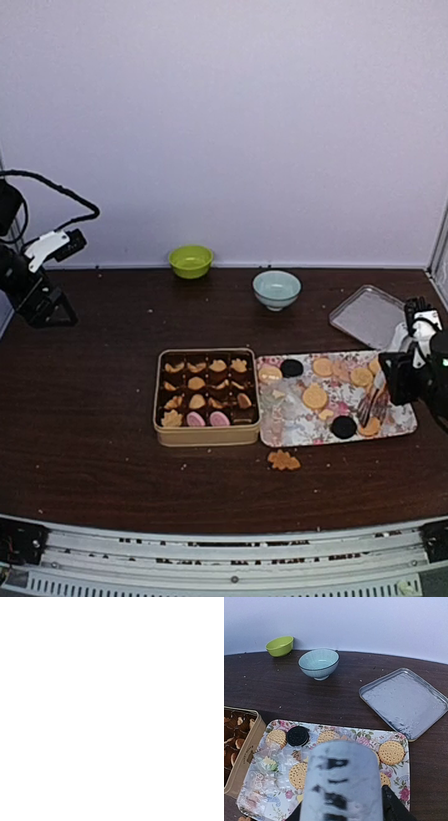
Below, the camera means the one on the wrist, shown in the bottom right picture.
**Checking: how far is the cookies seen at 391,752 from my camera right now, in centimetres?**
26.8 centimetres.

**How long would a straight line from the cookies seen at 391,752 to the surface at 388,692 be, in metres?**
0.167 metres.

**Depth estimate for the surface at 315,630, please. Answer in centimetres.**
53.6 centimetres.

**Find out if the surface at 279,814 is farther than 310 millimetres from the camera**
No.

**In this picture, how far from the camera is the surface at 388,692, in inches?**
15.0 inches.

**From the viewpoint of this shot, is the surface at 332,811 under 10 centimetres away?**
Yes.

